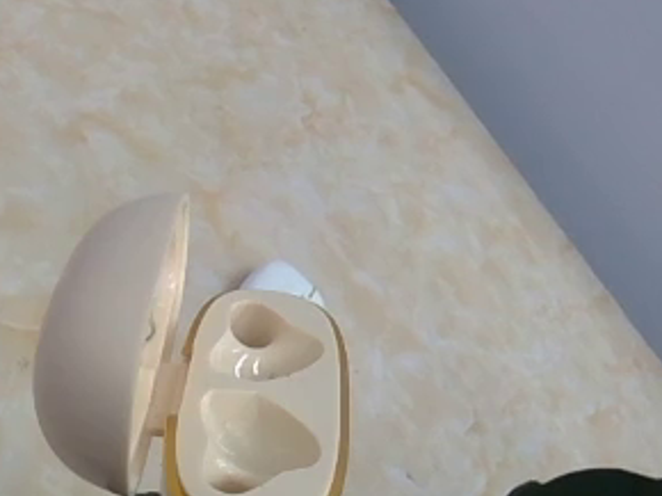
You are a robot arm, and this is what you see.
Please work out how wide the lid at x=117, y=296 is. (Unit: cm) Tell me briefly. 1.6 cm wide.
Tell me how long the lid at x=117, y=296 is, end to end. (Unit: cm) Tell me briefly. It's about 3.6 cm long.
